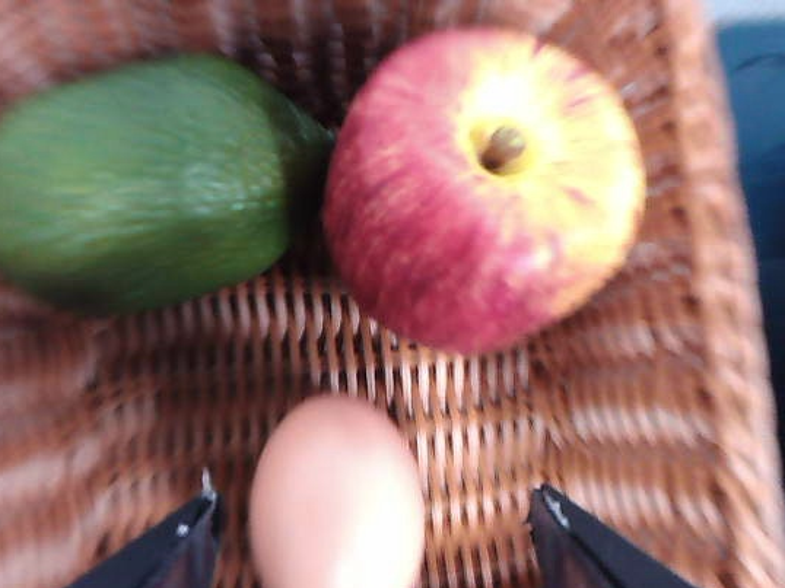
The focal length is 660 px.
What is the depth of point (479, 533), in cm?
19.7
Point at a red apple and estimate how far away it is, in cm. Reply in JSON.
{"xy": [486, 183], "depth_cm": 13.1}
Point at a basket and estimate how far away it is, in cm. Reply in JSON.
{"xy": [59, 431], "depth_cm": 17.4}
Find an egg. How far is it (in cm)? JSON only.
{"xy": [337, 496], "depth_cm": 15.4}
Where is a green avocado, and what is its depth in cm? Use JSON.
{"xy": [142, 186], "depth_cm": 13.8}
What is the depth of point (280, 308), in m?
0.193
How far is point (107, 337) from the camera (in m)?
0.187
